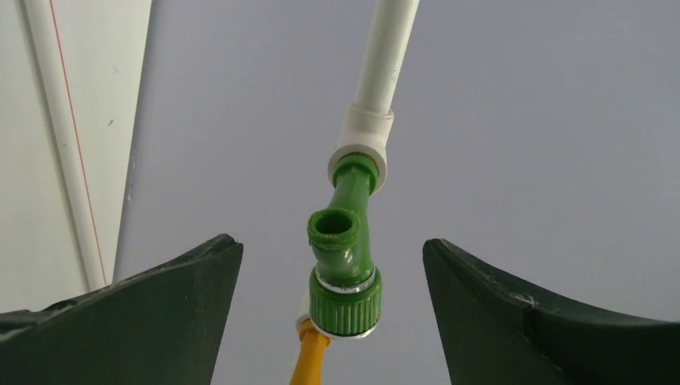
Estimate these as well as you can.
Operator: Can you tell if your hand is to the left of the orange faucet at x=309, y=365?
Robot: no
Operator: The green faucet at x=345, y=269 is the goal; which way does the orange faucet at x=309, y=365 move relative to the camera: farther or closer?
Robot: closer
